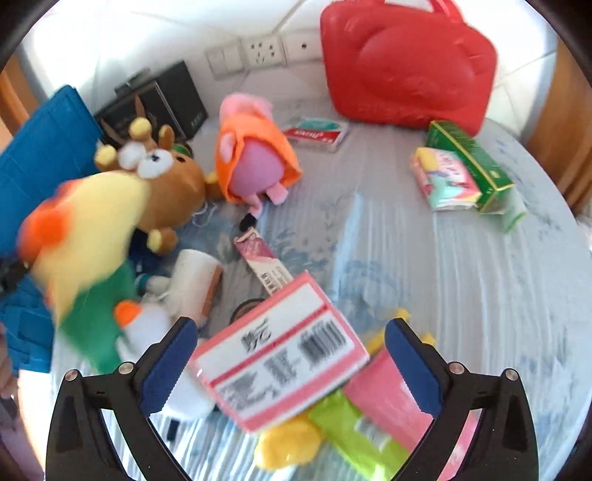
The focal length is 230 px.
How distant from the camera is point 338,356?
149 millimetres

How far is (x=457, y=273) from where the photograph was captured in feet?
0.686

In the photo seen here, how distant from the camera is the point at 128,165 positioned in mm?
238

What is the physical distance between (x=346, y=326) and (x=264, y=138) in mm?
203

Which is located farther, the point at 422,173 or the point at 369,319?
the point at 422,173

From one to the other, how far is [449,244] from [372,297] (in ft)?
0.398

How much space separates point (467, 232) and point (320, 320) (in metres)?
0.229

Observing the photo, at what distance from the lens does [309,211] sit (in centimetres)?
27.9

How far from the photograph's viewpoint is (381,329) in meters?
0.201

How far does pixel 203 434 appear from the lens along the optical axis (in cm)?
17.2

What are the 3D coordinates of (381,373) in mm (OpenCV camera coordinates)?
(72, 99, 158)

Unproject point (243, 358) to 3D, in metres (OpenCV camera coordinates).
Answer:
(-0.035, 0.076, 0.148)

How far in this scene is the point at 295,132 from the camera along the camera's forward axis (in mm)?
340

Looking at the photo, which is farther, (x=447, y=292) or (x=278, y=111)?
(x=278, y=111)

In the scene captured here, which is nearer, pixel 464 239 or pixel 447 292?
pixel 447 292

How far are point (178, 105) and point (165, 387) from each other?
500 mm

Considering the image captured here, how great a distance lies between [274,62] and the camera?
1.145 ft

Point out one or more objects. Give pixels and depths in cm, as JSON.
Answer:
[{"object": "pink tissue pack", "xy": [281, 355], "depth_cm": 14.8}, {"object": "brown bear", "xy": [166, 185], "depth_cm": 23.7}, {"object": "table", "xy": [443, 278], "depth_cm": 21.1}, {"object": "green box", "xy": [469, 159], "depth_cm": 21.9}]
